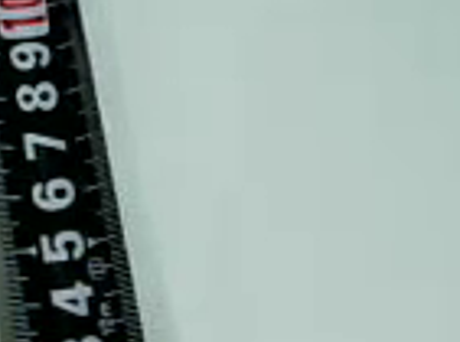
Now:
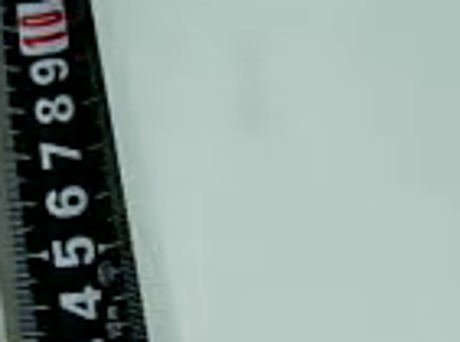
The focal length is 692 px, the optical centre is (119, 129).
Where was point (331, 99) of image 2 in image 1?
out of view
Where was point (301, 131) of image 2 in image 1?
out of view
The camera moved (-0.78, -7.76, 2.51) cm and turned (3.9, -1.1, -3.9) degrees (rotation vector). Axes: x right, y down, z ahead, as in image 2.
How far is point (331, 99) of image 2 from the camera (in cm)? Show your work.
In image 1: out of view, so can't triangulate
Depth by eye ≈ 14.7 cm
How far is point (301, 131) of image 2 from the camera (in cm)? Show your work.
In image 1: out of view, so can't triangulate
Depth by eye ≈ 14.4 cm
